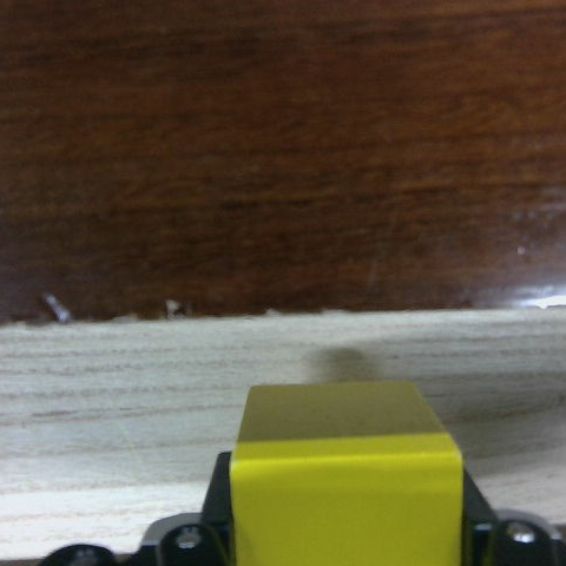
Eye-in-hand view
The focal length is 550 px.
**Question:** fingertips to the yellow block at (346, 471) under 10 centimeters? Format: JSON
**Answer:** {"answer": true}

